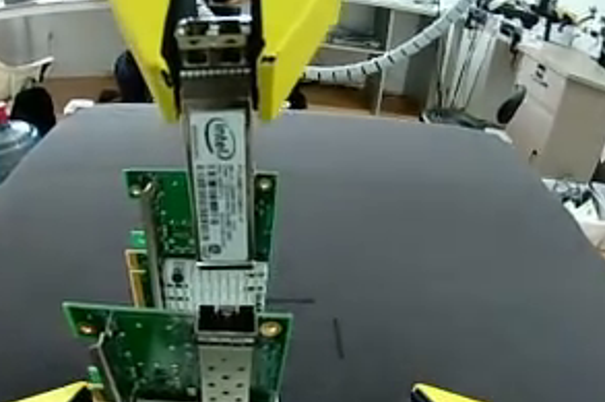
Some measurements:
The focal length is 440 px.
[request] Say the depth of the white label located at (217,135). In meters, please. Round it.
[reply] ~0.11 m
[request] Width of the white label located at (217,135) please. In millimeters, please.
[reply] ~15 mm
